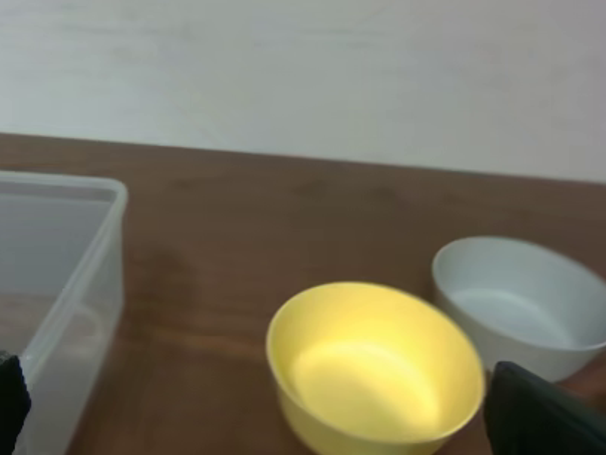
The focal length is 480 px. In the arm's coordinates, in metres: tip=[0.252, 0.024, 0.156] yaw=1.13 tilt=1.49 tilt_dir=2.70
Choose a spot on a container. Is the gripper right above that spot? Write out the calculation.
Container: at (541, 314)
Spot straight below the gripper: below the image
Gap right in the image ≈ 0.224 m
Gap up in the image ≈ 0.222 m
Image right, in the arm's axes = (cos(yaw), sin(yaw)) = (cos(1.13), sin(1.13)) = (0.427, 0.904)
Image up, in the arm's axes = (-sin(yaw), cos(yaw)) = (-0.904, 0.427)
Move = gap right · image right + gap up · image up = 0.224 · (0.427, 0.904) + 0.222 · (-0.904, 0.427) = (-0.105, 0.297) m
New position = tip + move = (0.252, 0.024) + (-0.105, 0.297) = (0.147, 0.321) m
Length of the move = √((-0.105)² + 0.297²) = 0.315 m
Lined up (within 0.02 m)? 0.315 ≥ 0.02, so no
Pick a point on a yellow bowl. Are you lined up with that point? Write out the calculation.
Yellow bowl: at (376, 366)
Spot straight below the gripper: below the image
Gap right in the image ≈ 0.083 m
Gap up in the image ≈ 0.165 m
Image right, in the arm's axes = (cos(yaw), sin(yaw)) = (cos(1.13), sin(1.13)) = (0.427, 0.904)
Image up, in the arm's axes = (-sin(yaw), cos(yaw)) = (-0.904, 0.427)
Move = gap right · image right + gap up · image up = 0.083 · (0.427, 0.904) + 0.165 · (-0.904, 0.427) = (-0.114, 0.145) m
New position = tip + move = (0.252, 0.024) + (-0.114, 0.145) = (0.138, 0.169) m
Length of the move = √((-0.114)² + 0.145²) = 0.184 m
Lined up (within 0.02 m)? 0.184 ≥ 0.02, so no
